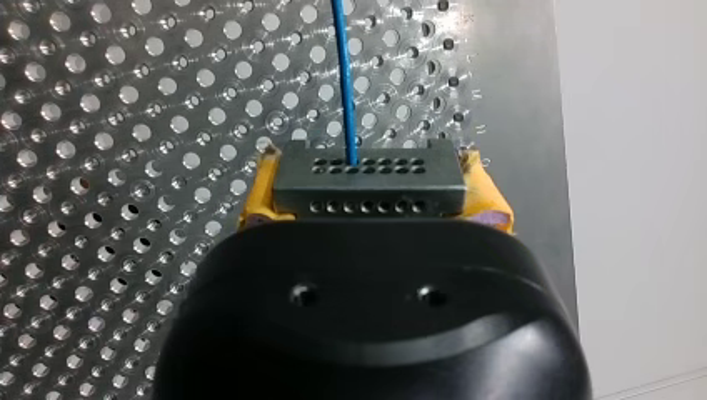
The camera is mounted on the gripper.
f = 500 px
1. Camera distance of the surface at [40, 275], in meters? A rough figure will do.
0.28 m
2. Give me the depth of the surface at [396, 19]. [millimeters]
268 mm
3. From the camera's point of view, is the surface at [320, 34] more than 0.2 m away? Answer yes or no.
yes
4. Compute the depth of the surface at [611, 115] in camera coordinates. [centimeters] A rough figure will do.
102 cm
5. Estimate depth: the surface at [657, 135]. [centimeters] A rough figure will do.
105 cm
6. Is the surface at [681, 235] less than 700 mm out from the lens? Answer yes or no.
no
